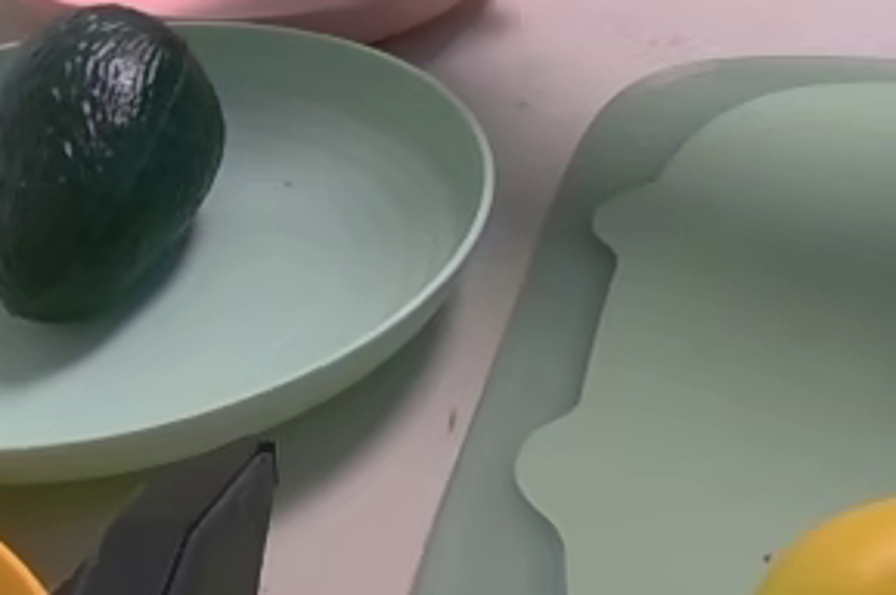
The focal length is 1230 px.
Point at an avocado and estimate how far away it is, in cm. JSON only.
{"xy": [103, 122], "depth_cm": 28.7}
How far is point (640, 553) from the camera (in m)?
0.245
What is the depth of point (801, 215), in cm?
33.8
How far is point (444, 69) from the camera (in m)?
0.407
